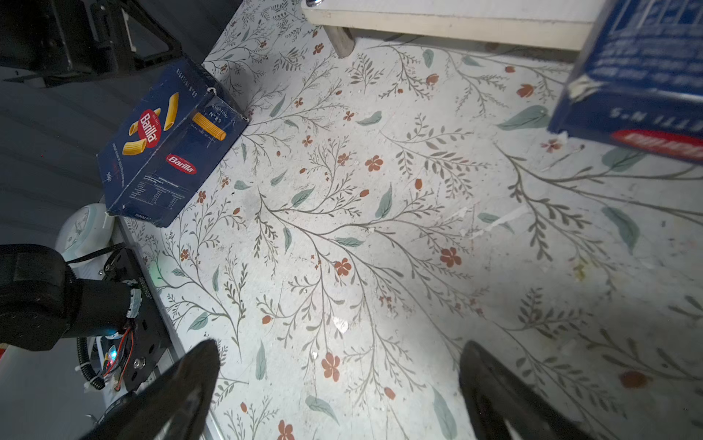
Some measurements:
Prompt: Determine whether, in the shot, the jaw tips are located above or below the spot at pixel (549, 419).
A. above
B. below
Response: A

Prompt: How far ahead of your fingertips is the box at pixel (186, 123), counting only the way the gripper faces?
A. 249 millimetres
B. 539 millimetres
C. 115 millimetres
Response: A

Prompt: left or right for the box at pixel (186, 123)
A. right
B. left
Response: B

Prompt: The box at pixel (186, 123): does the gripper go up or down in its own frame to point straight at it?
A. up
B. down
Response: A

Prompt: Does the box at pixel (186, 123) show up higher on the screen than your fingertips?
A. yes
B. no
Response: A

